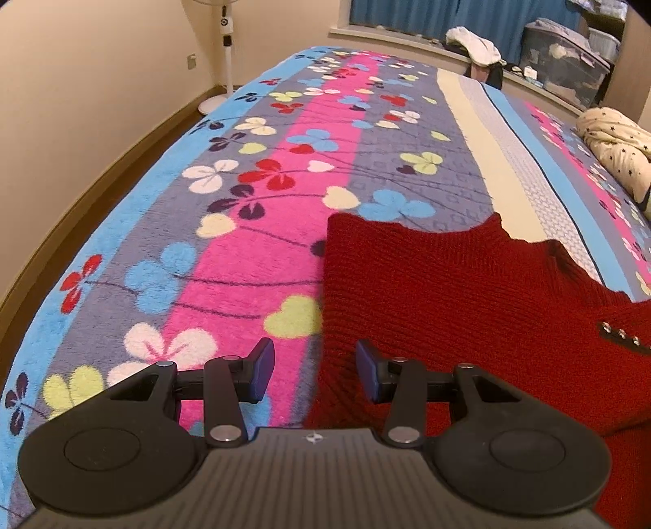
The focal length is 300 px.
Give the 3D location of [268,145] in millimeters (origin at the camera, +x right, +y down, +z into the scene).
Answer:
(-69, -180, 403)

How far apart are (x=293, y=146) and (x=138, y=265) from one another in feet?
0.877

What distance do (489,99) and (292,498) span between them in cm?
117.2

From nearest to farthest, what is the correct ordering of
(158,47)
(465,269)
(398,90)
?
1. (465,269)
2. (398,90)
3. (158,47)

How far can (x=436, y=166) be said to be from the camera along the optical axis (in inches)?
16.26

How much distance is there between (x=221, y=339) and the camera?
0.211 metres

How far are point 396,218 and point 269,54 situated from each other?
69.86 inches

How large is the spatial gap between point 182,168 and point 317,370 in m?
0.307

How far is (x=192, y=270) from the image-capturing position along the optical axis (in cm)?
24.8

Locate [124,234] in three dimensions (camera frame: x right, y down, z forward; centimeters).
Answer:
(-20.1, -3.8, 27.0)

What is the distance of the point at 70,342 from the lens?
0.187m

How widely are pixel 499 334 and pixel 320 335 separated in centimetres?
14.9

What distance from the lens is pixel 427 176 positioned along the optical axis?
0.388 m

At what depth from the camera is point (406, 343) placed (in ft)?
0.639

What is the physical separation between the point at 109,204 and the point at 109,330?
1.136 metres

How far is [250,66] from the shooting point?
1554mm

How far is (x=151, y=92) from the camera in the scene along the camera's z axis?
1.168 m

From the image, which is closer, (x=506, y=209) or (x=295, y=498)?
(x=295, y=498)

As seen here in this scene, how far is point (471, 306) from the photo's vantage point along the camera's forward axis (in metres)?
0.228

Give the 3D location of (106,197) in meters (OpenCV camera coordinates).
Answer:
(-0.909, -0.319, 1.053)

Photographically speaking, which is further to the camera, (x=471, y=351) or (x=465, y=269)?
(x=465, y=269)

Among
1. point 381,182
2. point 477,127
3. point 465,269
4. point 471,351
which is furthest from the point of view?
point 477,127

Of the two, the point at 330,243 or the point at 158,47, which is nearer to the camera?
the point at 330,243
